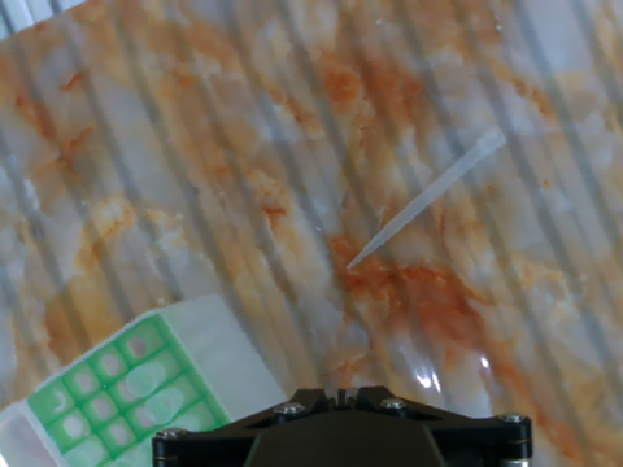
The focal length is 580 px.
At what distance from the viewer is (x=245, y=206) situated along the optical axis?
0.455 meters

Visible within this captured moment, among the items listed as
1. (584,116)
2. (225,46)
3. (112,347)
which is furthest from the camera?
(225,46)

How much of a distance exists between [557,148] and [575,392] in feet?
0.602

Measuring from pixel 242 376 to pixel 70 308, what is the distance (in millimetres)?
160

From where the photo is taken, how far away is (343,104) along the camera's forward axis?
0.446 metres

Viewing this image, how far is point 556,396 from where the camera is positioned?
0.431m

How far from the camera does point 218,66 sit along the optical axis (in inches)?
17.94

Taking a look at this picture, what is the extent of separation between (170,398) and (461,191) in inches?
9.98

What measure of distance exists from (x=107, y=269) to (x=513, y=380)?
32.3cm

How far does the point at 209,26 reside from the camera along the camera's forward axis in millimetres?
456

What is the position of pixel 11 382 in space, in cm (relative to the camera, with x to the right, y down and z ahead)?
(-23.5, 11.7, 47.6)

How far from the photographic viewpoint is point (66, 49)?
1.536 feet

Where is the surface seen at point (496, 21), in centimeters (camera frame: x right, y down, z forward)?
(13.8, -15.8, 43.2)

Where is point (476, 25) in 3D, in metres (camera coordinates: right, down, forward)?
(0.123, -0.155, 0.434)

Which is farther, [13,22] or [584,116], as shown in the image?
[13,22]

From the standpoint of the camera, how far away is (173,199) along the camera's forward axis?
461mm

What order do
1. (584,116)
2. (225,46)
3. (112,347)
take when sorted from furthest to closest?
(225,46) > (584,116) > (112,347)

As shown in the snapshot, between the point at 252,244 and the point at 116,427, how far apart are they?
0.568 feet

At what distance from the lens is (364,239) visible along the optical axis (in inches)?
17.54

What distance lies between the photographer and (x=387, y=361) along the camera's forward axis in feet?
1.460

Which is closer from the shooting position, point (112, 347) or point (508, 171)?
point (112, 347)

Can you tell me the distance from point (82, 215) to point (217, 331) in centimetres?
14.4
